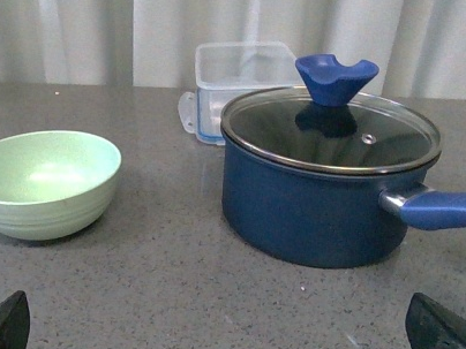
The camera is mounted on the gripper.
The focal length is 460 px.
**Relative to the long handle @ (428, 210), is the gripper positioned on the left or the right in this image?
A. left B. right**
A

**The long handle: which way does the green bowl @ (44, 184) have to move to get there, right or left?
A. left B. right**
B

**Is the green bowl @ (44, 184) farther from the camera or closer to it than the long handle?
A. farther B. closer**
A

